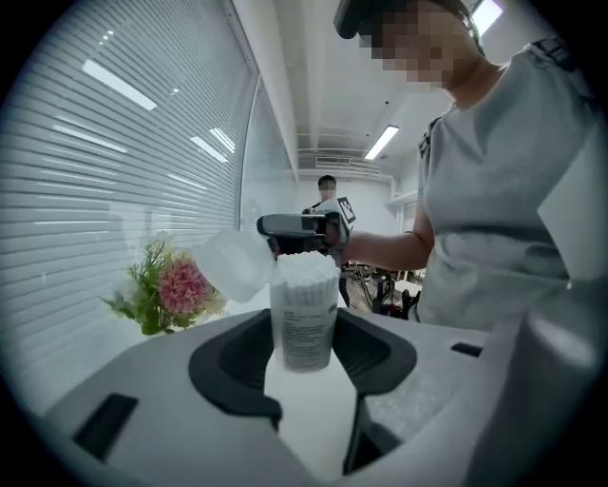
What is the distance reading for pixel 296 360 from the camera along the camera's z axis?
0.258 ft

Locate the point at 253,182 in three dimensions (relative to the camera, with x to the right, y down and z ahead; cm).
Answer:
(-35.1, -42.4, 93.4)

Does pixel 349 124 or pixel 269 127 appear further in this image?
pixel 349 124

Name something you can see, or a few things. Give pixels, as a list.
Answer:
- clear lid (228,264)

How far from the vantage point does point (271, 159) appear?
51.41 inches

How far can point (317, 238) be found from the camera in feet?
0.79

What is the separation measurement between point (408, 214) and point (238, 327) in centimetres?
448.4

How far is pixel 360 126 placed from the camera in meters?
2.43

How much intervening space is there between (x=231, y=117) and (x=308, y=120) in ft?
8.86

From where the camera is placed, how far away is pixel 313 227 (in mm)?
211

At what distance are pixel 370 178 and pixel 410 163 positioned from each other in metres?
1.18

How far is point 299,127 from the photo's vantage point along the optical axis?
268.8cm

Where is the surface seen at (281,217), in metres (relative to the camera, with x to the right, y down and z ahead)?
(-0.029, -0.034, 0.189)

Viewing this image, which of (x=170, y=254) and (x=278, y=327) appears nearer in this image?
(x=278, y=327)

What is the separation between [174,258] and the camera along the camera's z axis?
0.15m

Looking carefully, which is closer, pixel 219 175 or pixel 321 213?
pixel 321 213

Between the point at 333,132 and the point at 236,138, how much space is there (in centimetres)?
302.0

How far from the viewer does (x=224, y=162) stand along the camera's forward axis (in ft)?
1.95
